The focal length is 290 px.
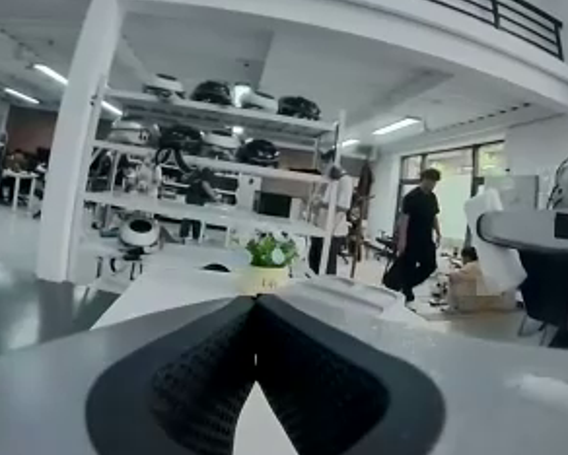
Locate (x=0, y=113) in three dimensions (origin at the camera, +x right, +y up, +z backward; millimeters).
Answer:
(-6101, 2058, -4353)

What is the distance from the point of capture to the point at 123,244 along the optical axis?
214.9cm

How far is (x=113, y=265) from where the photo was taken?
2063 millimetres

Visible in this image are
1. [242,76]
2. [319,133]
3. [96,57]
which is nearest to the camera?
[96,57]

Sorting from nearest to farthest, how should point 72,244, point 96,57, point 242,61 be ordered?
1. point 96,57
2. point 72,244
3. point 242,61

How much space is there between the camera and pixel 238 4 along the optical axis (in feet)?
5.852

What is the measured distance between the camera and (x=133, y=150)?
1947 mm

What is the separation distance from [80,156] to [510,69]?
4.038m

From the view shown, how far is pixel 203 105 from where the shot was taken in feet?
6.515

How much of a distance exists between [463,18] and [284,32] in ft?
5.629

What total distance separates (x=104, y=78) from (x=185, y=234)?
13.689 feet

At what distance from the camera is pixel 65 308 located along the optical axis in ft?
5.611

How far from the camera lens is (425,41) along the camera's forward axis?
82.07 inches

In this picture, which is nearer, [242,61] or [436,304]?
[242,61]

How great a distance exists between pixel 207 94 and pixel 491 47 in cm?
273.9

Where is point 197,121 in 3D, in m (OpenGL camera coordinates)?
(-0.832, 0.995, -2.595)

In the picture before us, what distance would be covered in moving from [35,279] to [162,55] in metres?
3.049

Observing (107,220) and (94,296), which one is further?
(107,220)

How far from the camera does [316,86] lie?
365.5cm

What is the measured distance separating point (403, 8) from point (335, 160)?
56.89 inches

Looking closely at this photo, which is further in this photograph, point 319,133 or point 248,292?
point 319,133

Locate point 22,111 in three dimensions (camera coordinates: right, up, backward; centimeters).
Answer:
(-552.8, 211.2, -447.6)

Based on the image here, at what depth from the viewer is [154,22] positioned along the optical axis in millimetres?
2411
